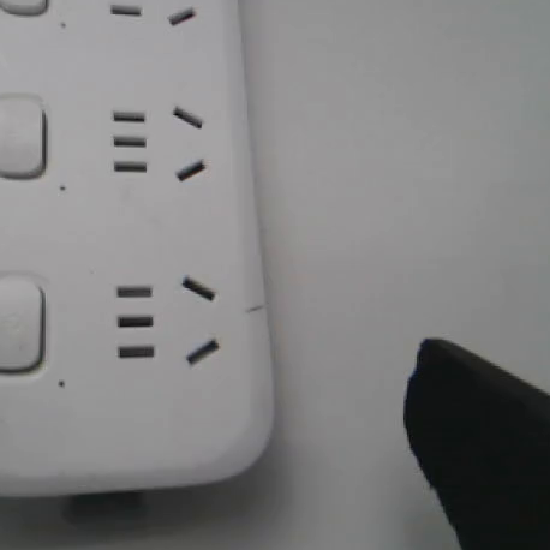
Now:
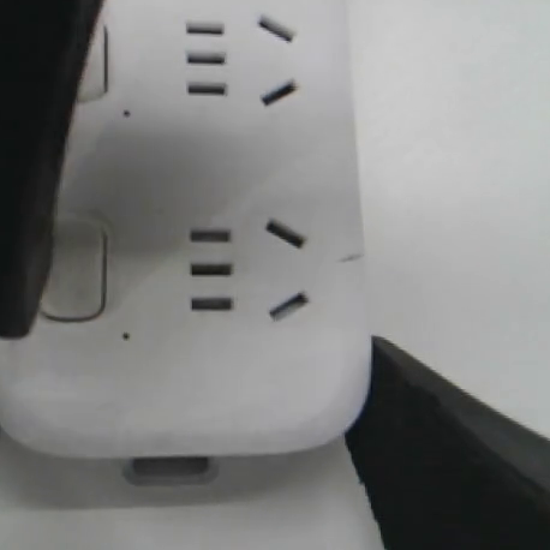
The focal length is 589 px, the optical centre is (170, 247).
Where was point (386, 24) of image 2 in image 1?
[288, 127]
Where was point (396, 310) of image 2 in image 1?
[300, 363]
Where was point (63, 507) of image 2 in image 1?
[11, 544]
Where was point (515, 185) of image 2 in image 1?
[395, 259]
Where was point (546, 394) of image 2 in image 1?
hidden
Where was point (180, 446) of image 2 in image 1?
[113, 478]
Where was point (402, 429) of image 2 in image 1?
on the gripper
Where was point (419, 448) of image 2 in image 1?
on the gripper
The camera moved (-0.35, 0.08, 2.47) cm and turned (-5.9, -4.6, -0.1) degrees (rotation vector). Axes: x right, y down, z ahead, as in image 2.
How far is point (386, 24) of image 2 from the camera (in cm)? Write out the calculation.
Match in image 1: (288, 127)
Lens distortion: small
Corrected for the turn = (288, 127) rotated by (5.9, 4.6, 0.1) degrees = (342, 59)
Shift in x = 342 - 386 = -44 px
Pixels from centre = 342 - 170 = 172 px
Depth = (focal length · move right - pixels from centre · move ahead) / shift = (589 · (-0.35) - 172 · 2.47) / (-44) = (-206.15 - 424.84) / (-44) = -630.99 / (-44) = 14.3 cm
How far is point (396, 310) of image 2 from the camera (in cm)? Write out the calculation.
Match in image 1: (300, 363)
Lens distortion: small
Corrected for the turn = (300, 363) rotated by (5.9, 4.6, 0.1) degrees = (348, 303)
Shift in x = 348 - 396 = -48 px
Pixels from centre = 348 - 170 = 178 px
Depth = (focal length · move right - pixels from centre · move ahead) / shift = (589 · (-0.35) - 178 · 2.47) / (-48) = (-206.15 - 439.66) / (-48) = -645.81 / (-48) = 13.5 cm
